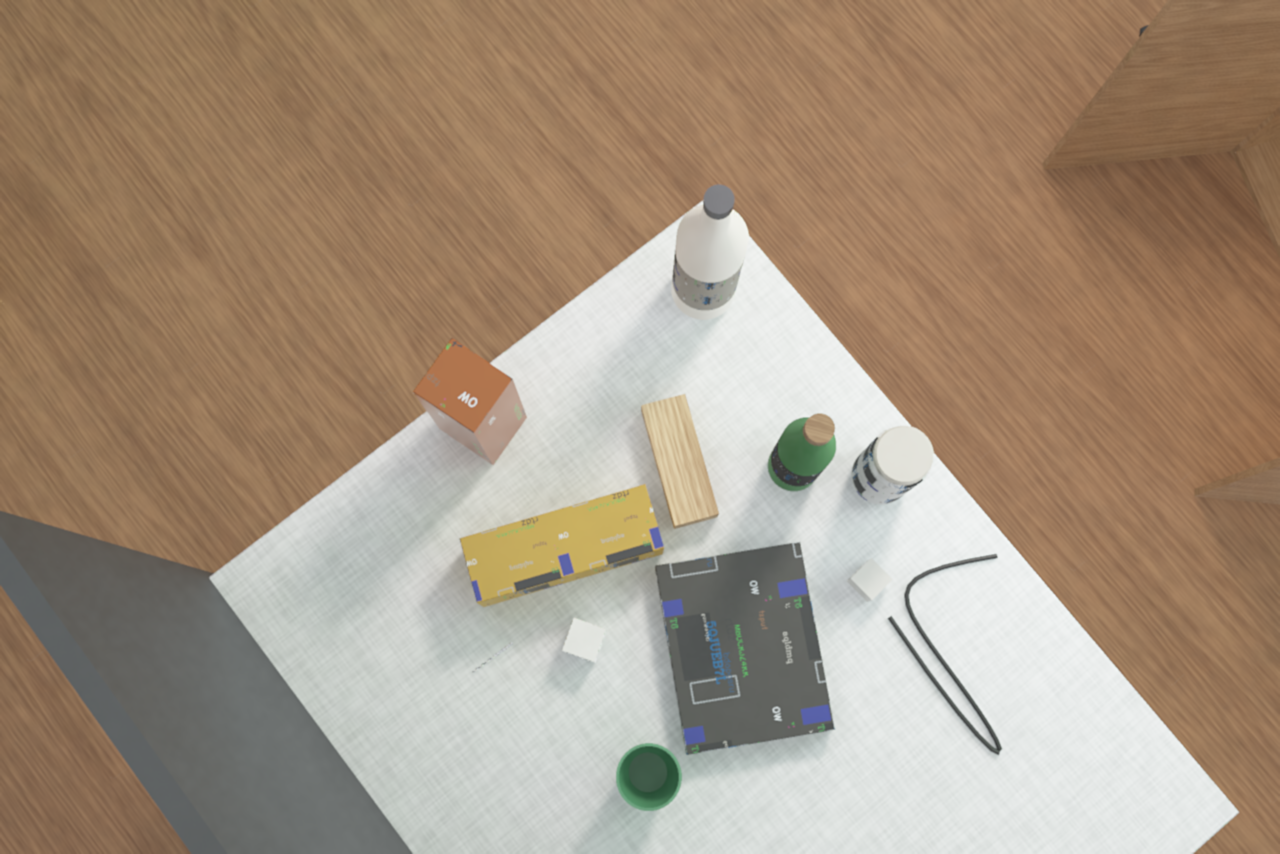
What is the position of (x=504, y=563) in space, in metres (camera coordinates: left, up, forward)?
(0.147, -0.148, 1.501)

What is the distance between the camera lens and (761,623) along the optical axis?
1533 mm

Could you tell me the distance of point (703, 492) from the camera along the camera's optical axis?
1.56 meters

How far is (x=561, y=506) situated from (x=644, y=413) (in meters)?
0.14

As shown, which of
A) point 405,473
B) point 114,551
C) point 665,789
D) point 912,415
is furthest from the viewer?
point 912,415

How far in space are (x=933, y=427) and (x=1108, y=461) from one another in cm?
32.6

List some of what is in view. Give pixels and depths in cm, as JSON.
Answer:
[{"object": "cube", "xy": [869, 580], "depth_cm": 153.9}]

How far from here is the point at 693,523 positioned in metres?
1.58

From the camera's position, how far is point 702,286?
4.920ft

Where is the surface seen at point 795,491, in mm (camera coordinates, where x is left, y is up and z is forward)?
(-179, -74, 1591)

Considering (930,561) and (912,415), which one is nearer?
(930,561)

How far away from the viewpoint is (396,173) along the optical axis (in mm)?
2645

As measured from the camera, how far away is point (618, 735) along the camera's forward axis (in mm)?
1538

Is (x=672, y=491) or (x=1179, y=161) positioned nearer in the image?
(x=672, y=491)

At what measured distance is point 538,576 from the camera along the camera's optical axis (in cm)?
149.9

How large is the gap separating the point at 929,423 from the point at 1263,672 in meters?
0.73

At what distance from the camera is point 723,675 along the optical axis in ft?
4.99

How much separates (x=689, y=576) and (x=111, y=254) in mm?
1577
